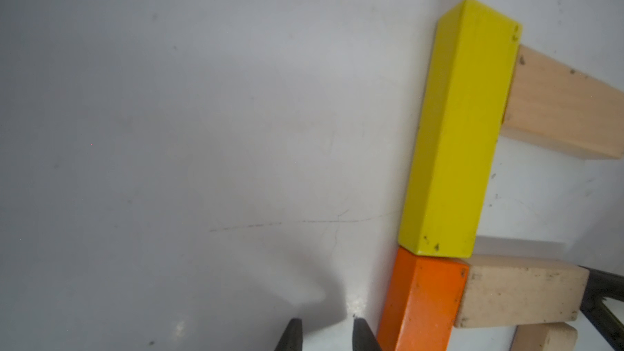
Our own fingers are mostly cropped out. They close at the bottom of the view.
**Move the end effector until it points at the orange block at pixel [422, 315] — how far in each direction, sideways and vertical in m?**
right by 0.040, then up by 0.004

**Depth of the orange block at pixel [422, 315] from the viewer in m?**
0.098

